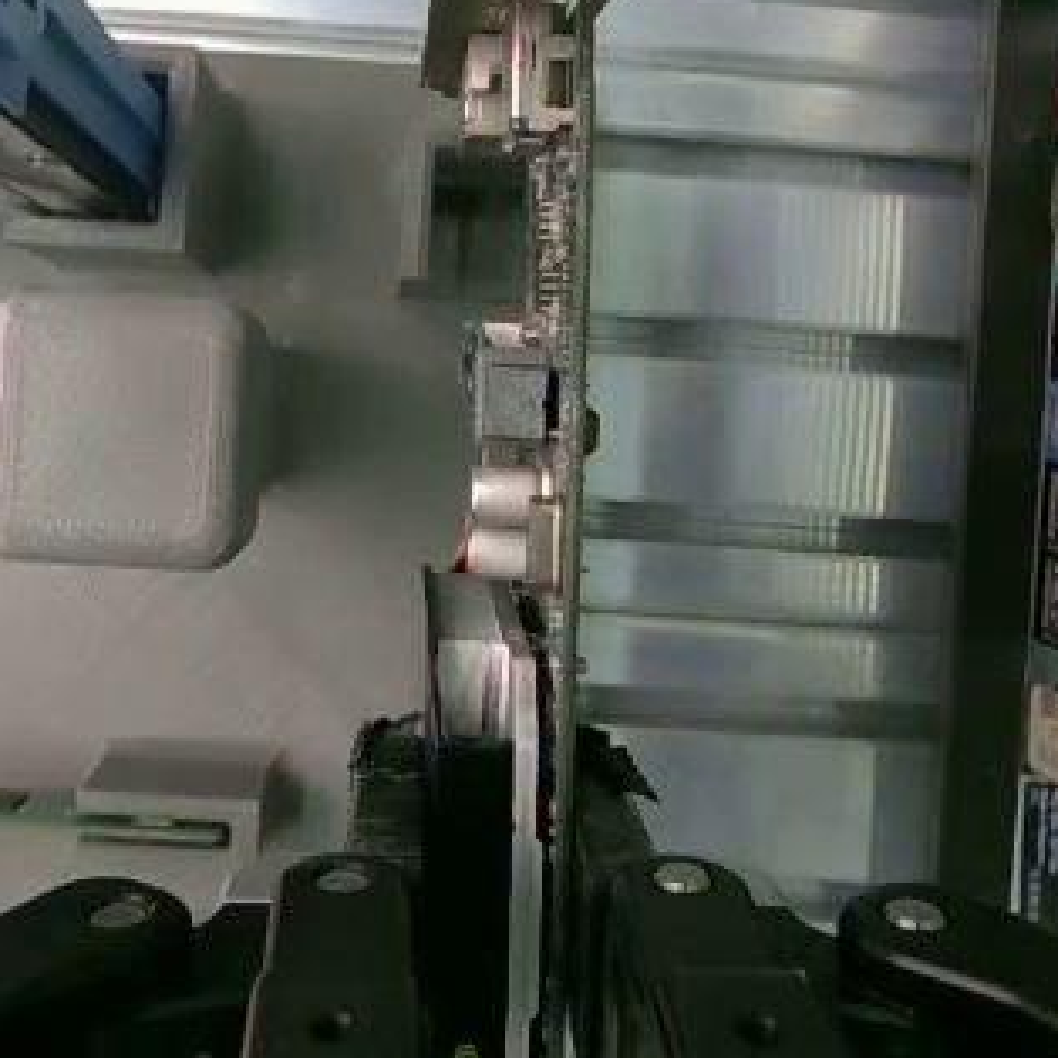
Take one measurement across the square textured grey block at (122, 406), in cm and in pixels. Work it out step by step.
True size ≈ 2.8 cm
Endpoints: (113, 563), (130, 294)
Size in the image = √((130 − 113)² + (563 − 294)²) = 270 px
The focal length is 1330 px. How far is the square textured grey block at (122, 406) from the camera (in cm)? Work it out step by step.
Distance = focal length × true size / size in the image = 1330 × 2.8 / 270 = 13.8 cm
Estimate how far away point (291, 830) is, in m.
0.275
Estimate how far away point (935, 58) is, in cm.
28.8
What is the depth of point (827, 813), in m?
0.284
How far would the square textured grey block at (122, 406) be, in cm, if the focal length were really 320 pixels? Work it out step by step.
Distance = focal length × true size / size in the image = 320 × 2.8 / 270 = 3.3 cm
